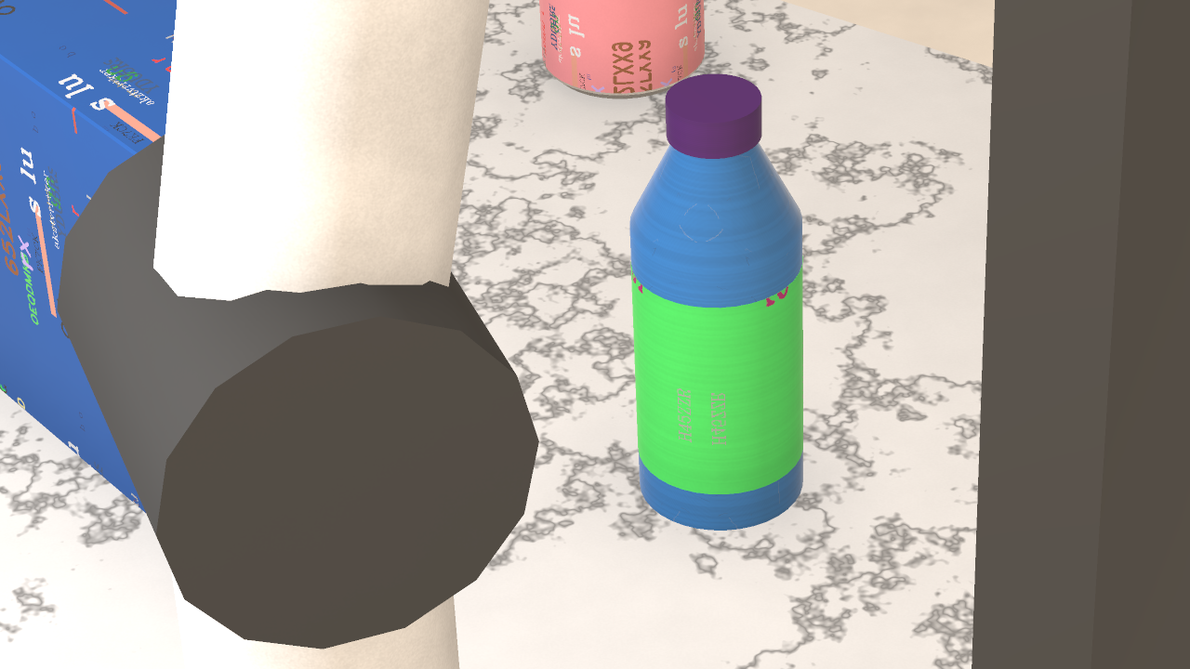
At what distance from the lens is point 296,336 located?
30.53 inches

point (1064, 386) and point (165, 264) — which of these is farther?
point (165, 264)

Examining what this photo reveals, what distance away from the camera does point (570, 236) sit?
1233 millimetres

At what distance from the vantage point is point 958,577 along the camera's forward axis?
1.06 metres

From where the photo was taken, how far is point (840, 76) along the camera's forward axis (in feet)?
4.34

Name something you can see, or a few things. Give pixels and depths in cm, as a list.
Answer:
- bottle [718,316]: 103.4 cm

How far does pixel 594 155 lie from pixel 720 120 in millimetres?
273

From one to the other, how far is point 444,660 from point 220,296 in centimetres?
14.0

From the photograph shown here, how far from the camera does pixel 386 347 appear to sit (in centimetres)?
78.6

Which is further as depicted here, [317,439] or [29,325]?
[29,325]

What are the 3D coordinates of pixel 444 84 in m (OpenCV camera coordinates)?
(-0.036, -0.059, 0.777)

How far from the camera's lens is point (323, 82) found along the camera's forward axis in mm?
762

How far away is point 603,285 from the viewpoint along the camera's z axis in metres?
1.21

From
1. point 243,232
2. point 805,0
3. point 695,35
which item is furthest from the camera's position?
point 805,0

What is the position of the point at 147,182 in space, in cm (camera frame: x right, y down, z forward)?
(-11.5, -3.9, 84.6)

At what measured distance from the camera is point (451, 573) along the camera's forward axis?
2.727 ft

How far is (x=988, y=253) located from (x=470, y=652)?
1.974ft

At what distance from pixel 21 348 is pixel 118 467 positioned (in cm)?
6.1
